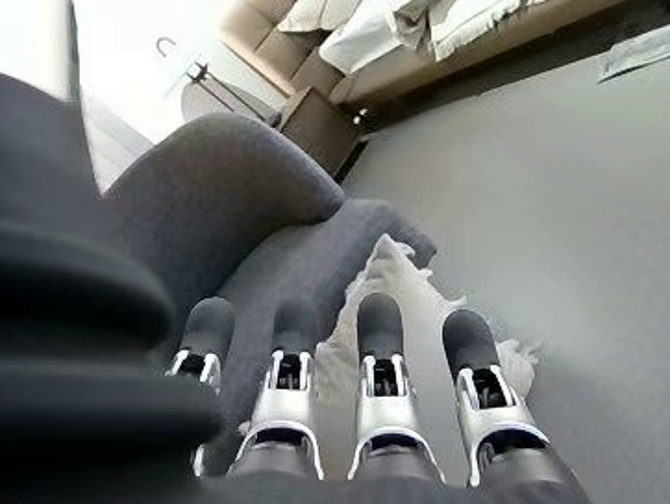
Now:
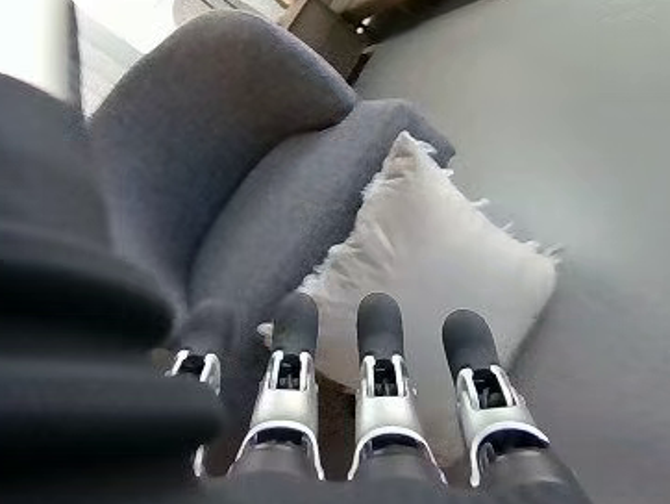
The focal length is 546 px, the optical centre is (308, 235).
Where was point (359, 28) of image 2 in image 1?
[356, 118]
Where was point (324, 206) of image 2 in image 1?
[310, 302]
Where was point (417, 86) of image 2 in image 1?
[404, 181]
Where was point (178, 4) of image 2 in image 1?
[186, 96]
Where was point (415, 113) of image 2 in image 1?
[397, 215]
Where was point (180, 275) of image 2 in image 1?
hidden
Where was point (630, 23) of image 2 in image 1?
[601, 129]
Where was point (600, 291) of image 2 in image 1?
[577, 392]
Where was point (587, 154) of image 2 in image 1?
[564, 253]
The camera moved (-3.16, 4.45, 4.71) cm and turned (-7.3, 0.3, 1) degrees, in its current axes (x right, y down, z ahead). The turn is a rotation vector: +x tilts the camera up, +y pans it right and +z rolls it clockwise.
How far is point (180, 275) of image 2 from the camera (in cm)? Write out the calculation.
In image 1: hidden, so can't triangulate
Estimated depth ≈ 130.6 cm
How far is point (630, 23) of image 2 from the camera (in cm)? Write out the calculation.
In image 1: (601, 129)
Lens distortion: small
Without the rotation = (601, 129) rotated by (7.3, -0.3, -1) degrees = (605, 50)
Disparity in y = 50 - 23 = 27 px
Pixels from centre = 50 - 235 = -185 px
Depth = (focal length · move down - pixels from centre · move ahead) / disparity = (546 · 4.45 - (-185) · 4.71) / 27 = (2429.7 - (-871.35)) / 27 = 3301.05 / 27 = 122.3 cm
